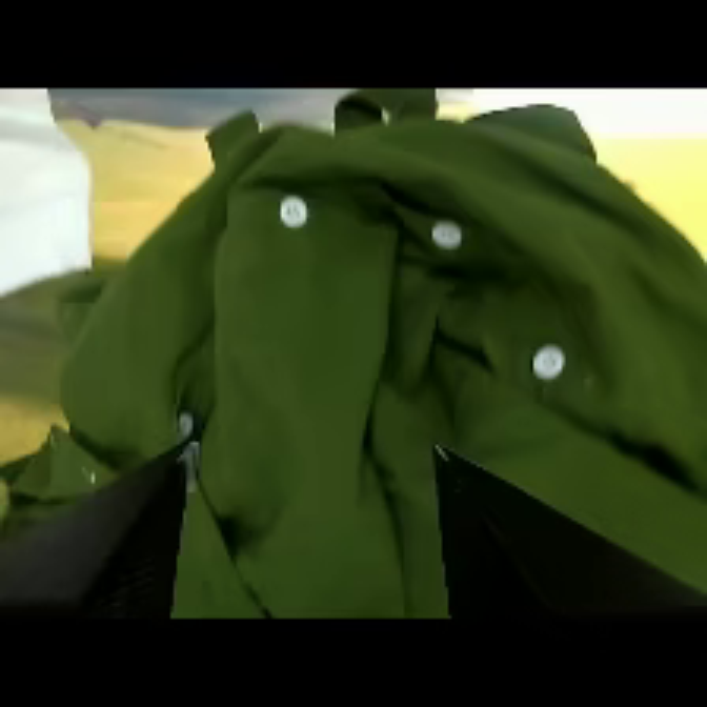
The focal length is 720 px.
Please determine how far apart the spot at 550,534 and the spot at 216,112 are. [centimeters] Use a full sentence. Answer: The direct distance between the spot at 550,534 and the spot at 216,112 works out to 37.0 cm.
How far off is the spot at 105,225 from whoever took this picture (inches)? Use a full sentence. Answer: The distance between the lens and the spot at 105,225 is 17.4 in.
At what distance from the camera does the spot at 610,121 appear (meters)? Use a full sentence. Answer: The range from the camera to the spot at 610,121 is 0.361 m.
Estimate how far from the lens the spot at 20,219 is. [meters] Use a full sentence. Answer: Measured from the camera, the spot at 20,219 is 0.459 m away.
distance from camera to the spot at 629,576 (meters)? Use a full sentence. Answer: The range from the camera to the spot at 629,576 is 0.097 m.
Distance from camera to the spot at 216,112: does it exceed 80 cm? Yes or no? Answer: No.
